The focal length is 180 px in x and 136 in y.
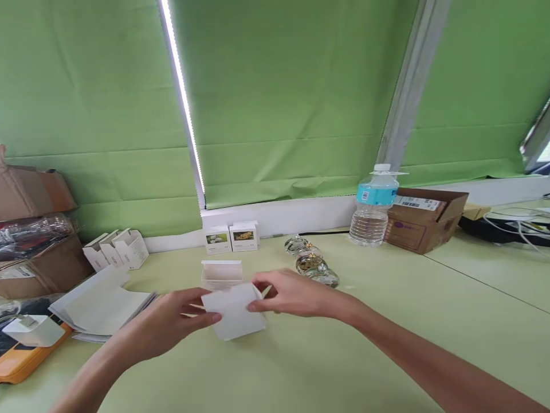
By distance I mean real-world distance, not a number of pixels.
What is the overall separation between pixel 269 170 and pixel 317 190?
23.5 centimetres

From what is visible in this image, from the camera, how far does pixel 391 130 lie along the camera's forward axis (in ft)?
2.310

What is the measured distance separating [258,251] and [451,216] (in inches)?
20.69

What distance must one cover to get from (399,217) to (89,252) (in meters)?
0.864

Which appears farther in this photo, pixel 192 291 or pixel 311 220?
pixel 311 220

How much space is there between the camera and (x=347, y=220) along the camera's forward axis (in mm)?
742

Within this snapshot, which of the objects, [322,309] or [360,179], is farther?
[360,179]

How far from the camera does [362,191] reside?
0.544m

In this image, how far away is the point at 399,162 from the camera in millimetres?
777

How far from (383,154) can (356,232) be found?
405 mm

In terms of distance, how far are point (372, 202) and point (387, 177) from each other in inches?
3.67

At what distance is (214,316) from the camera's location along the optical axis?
0.808 feet

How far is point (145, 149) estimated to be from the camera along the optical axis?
425 millimetres

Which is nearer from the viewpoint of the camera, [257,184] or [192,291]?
[192,291]

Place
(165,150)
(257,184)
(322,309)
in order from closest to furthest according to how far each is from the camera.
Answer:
(322,309), (165,150), (257,184)

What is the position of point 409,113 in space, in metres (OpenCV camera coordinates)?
(0.422, -0.401, 0.673)

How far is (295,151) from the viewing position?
2.164 feet

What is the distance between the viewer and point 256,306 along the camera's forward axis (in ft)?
0.872

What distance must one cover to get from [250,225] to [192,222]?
7.20 inches

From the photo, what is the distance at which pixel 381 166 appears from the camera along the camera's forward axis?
0.522m

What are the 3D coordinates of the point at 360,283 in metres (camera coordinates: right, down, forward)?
(0.187, 0.232, 0.466)

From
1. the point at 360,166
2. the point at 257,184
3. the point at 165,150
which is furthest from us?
the point at 360,166

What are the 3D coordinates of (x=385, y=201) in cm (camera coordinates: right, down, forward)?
(28.1, -1.7, 54.1)
